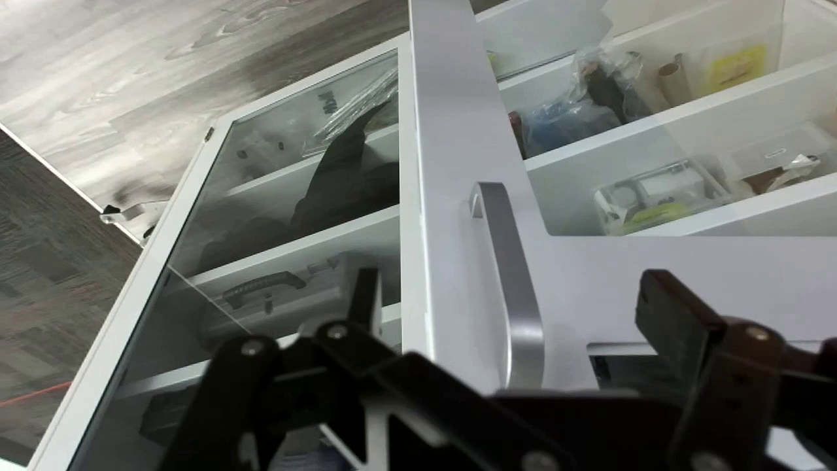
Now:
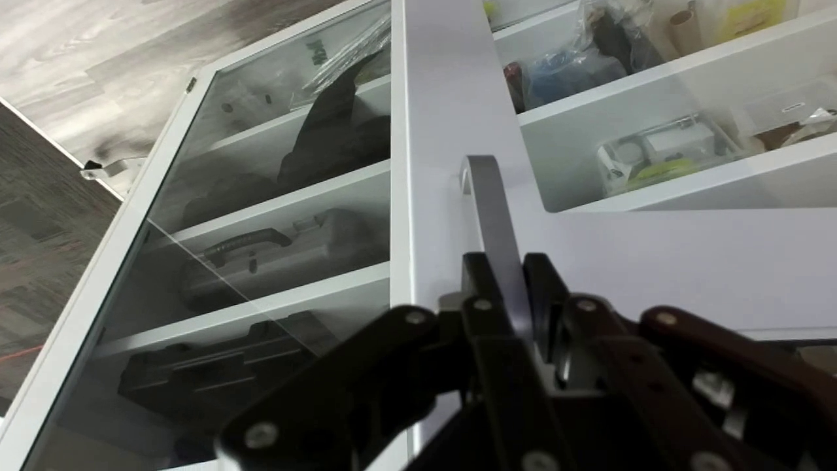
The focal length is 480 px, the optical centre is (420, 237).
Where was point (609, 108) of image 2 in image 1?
[603, 156]
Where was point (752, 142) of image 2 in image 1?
[740, 186]
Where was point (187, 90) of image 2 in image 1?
[205, 139]
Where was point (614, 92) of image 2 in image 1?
[608, 142]
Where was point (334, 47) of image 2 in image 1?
[344, 97]
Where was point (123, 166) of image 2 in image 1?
[140, 210]
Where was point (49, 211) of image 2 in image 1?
[67, 254]
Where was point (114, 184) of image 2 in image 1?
[131, 227]
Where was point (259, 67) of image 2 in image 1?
[273, 116]
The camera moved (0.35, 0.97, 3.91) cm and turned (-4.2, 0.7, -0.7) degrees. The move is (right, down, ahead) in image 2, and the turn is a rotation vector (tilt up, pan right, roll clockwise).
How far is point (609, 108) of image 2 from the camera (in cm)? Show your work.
In image 1: (603, 156)
Lens distortion: small
Without the rotation = (603, 156) rotated by (4.2, -0.7, 0.7) degrees = (600, 122)
Disparity in y = 122 - 108 = 14 px
Pixels from centre = 122 - 237 = -115 px
Depth = (focal length · move down - pixels from centre · move ahead) / disparity = (480 · 0.97 - (-115) · 3.91) / 14 = (465.6 - (-449.65)) / 14 = 915.25 / 14 = 65.4 cm
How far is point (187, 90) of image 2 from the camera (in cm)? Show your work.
In image 1: (205, 139)
Lens distortion: small
Without the rotation = (205, 139) rotated by (4.2, -0.7, 0.7) degrees = (195, 98)
Disparity in x = 195 - 187 = 8 px, too small to triangulate
Depth by eye ≈ 114.2 cm
